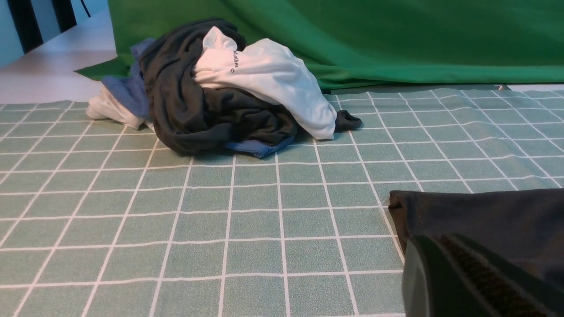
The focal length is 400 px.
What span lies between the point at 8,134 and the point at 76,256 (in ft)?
0.88

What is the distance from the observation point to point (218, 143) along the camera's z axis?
44.4cm

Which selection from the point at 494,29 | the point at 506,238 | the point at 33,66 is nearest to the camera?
the point at 506,238

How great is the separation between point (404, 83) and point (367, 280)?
0.40m

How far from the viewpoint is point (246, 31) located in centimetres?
61.6

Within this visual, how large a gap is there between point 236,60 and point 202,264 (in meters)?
0.24

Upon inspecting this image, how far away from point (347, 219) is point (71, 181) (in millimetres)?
282

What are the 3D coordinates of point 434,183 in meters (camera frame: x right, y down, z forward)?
(0.153, 0.021, 0.405)

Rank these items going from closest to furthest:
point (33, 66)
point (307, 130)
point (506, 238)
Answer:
point (506, 238) → point (307, 130) → point (33, 66)

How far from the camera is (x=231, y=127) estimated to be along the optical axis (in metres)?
0.44

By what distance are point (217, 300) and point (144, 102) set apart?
11.21 inches

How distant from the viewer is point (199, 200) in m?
0.39

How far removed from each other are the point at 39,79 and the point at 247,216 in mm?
504

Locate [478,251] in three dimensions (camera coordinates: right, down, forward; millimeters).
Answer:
(50, 23, 102)

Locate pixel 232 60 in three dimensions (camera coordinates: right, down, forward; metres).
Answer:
(-0.058, -0.117, 0.452)

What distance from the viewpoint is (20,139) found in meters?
0.48

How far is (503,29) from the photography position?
2.016 ft

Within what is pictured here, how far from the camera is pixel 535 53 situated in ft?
2.08

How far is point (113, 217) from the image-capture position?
1.199 feet

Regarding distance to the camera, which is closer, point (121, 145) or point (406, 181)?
point (406, 181)

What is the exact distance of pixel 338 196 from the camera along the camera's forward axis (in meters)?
0.39

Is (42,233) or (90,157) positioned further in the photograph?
(90,157)
